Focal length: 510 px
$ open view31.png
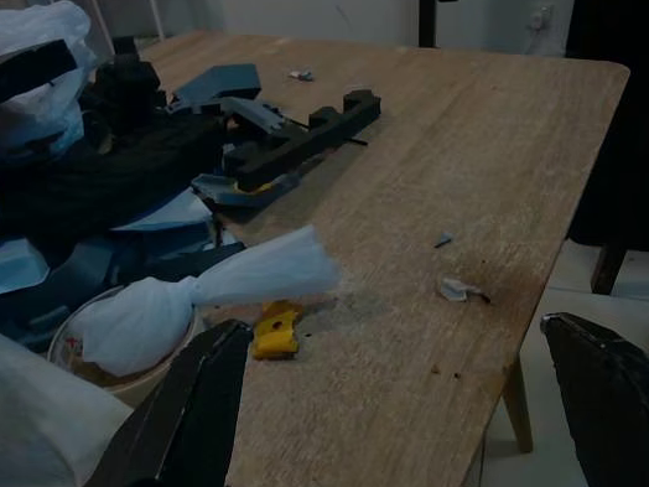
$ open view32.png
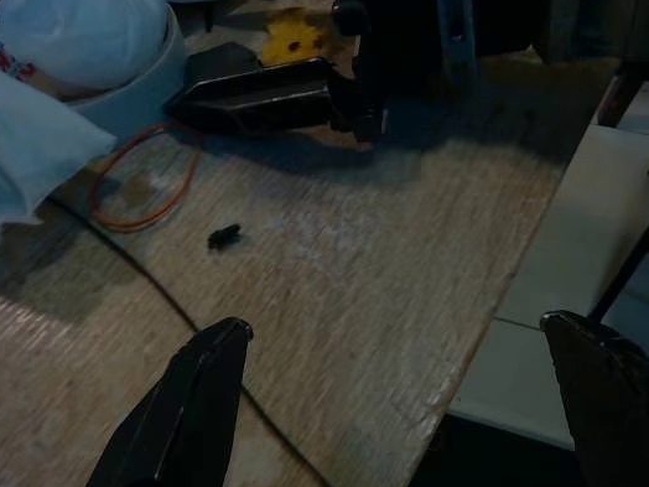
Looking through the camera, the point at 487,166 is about 18.8 centimetres away.
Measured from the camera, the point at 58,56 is 19.2 centimetres away.
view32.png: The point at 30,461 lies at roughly 13.9 centimetres from the camera.
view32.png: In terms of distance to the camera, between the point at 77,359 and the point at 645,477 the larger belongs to the point at 77,359.
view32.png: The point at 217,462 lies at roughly 8.7 centimetres from the camera.
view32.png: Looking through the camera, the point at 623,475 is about 7.5 centimetres away.
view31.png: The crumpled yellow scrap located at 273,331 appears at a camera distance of 28.9 centimetres.
